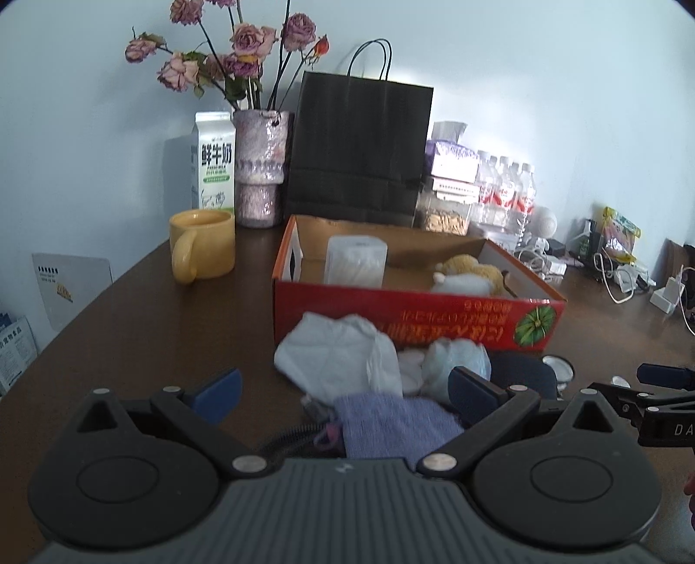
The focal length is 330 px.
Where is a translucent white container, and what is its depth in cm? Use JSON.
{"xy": [355, 261], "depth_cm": 35.2}
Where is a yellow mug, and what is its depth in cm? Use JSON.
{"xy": [204, 245], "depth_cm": 39.2}
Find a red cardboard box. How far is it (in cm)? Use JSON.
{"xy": [412, 323], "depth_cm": 30.7}
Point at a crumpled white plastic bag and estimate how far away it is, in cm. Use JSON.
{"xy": [335, 354], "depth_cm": 26.4}
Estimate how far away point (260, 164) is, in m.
0.571
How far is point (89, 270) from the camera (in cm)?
78.2
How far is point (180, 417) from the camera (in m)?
0.074
